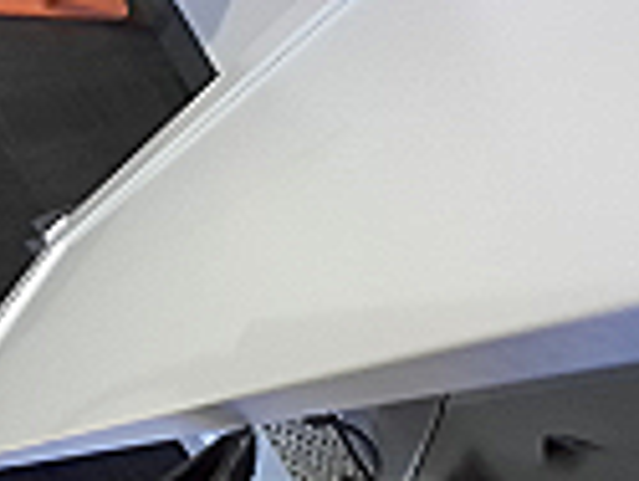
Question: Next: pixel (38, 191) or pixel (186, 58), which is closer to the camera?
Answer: Pixel (38, 191).

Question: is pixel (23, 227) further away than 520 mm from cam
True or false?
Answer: True.

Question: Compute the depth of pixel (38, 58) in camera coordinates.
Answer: 881 mm.

